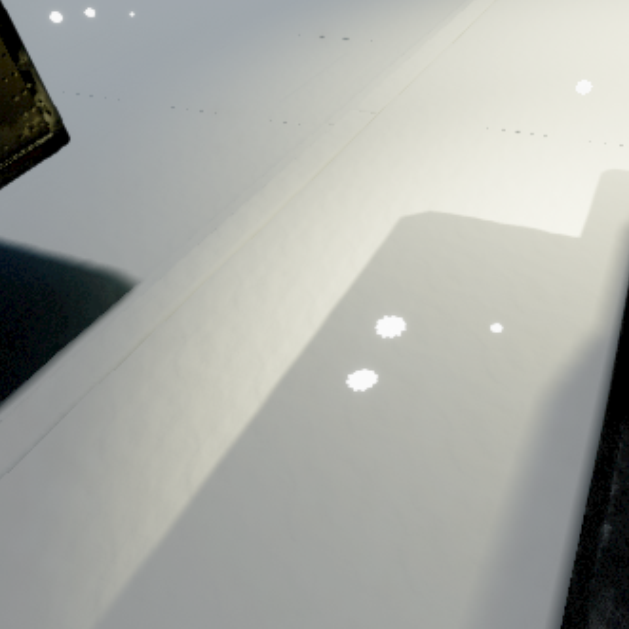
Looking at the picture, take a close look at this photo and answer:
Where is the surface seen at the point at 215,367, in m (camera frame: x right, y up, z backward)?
(-0.60, -0.31, -4.18)

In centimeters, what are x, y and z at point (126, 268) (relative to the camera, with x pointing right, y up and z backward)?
(-159, 44, -563)

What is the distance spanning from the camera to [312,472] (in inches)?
137

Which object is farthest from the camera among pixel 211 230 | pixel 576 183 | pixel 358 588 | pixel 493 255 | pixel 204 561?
pixel 211 230

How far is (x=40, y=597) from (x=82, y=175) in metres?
4.94

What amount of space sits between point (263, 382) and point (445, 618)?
1.74 meters

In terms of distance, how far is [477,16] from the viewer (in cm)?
868

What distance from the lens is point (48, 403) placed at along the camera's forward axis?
4175 millimetres

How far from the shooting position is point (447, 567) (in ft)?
9.75

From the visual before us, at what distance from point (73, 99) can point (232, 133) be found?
298cm

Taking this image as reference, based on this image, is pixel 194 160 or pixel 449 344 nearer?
pixel 449 344

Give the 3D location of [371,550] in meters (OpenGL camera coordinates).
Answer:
(0.30, -1.11, -3.11)

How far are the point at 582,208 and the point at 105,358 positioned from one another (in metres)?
3.78

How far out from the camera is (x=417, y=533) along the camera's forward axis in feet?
10.2

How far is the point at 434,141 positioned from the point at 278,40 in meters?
5.08

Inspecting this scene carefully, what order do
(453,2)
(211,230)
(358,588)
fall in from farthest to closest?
(453,2) → (211,230) → (358,588)

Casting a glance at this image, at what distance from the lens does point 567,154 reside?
5393 millimetres

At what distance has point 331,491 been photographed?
3378 millimetres

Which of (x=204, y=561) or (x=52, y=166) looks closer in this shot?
(x=204, y=561)

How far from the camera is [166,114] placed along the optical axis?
318 inches

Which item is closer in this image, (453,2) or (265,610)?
(265,610)

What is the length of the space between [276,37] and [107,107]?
3.16m

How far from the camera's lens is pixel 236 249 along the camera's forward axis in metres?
5.08
